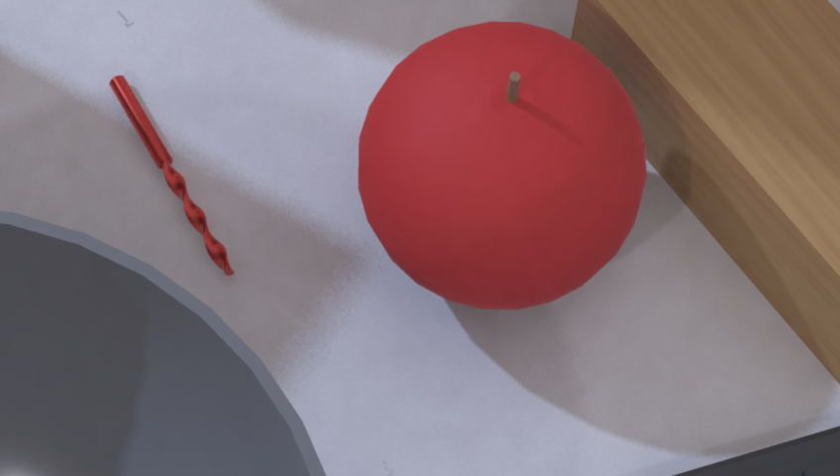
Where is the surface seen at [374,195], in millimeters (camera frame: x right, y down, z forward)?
(-11, -10, 506)

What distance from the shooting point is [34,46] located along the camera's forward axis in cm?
57.0

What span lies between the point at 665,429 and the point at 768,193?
0.213 ft

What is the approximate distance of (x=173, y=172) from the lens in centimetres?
55.1

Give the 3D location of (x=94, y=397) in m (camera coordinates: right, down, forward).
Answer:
(-0.076, 0.037, 0.492)

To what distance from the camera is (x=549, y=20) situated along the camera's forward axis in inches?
22.82

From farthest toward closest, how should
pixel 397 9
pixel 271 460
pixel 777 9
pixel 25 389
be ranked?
1. pixel 397 9
2. pixel 777 9
3. pixel 25 389
4. pixel 271 460

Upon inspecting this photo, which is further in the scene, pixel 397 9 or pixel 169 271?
pixel 397 9

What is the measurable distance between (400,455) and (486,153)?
83mm

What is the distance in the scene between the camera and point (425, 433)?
1.720 feet

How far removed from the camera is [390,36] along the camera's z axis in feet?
1.887

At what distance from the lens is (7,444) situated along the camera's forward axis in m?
0.502

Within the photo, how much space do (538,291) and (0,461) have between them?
13.4 cm

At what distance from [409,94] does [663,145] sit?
0.081 meters

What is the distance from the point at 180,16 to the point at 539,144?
0.133 m

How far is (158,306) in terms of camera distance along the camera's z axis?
0.462 meters

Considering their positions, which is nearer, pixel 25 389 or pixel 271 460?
pixel 271 460

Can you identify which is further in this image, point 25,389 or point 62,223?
point 62,223

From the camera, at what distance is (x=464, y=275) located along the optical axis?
19.70 inches

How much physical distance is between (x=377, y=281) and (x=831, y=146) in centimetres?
11.9

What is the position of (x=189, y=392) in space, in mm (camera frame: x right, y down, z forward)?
(-52, 35, 476)

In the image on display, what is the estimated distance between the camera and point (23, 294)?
48.0 cm

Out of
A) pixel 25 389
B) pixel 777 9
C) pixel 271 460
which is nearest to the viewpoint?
pixel 271 460
